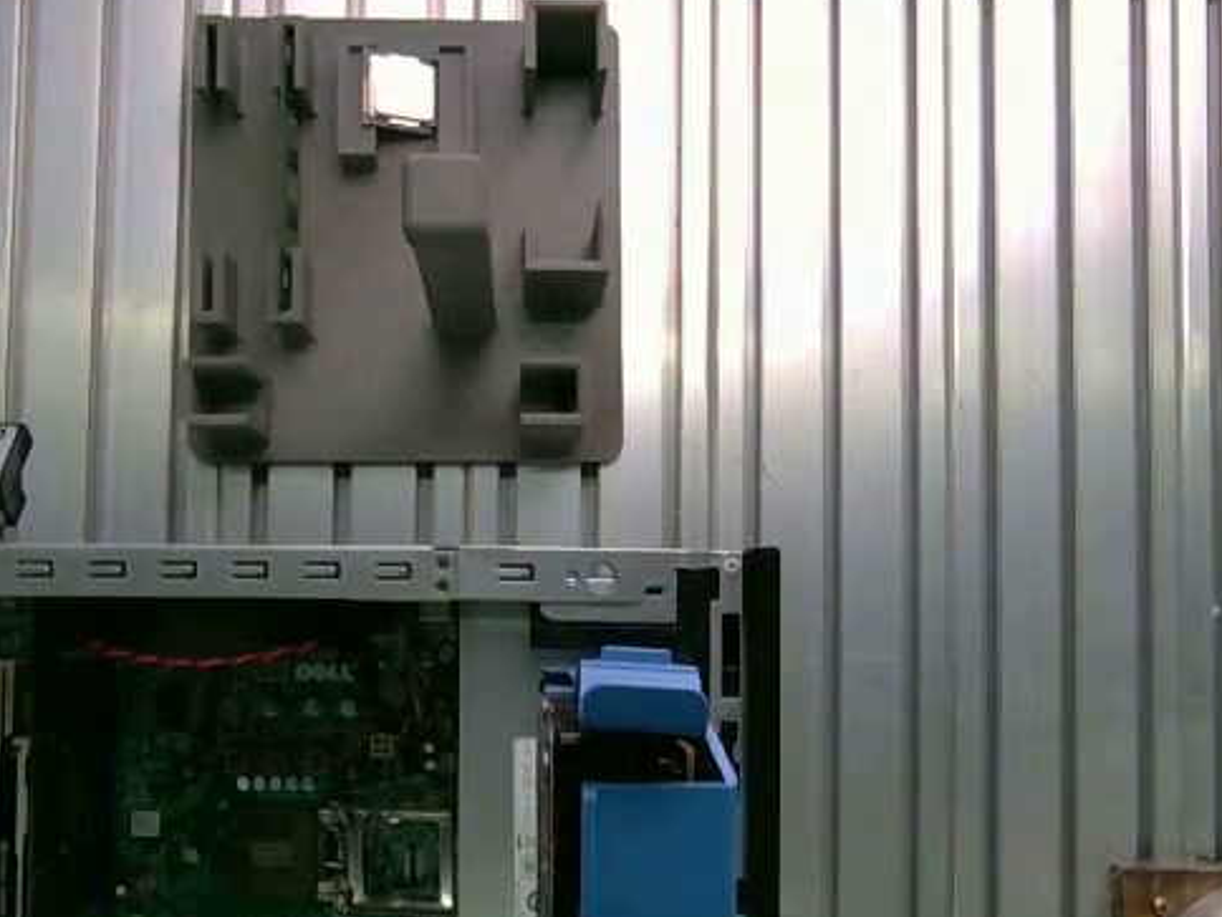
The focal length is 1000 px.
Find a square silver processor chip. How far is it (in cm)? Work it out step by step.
Position in the image: (400, 84)
Edge pixels: (400, 54), (400, 130)
Size in pixels = 130 − 54 = 76 px
Real size ≈ 3.6 cm
Depth = focal length × real size ÷ size in pixels = 1000 × 3.6 ÷ 76 = 47.4 cm
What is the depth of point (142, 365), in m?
0.478
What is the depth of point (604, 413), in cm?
48.2
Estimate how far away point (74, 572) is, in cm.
30.4
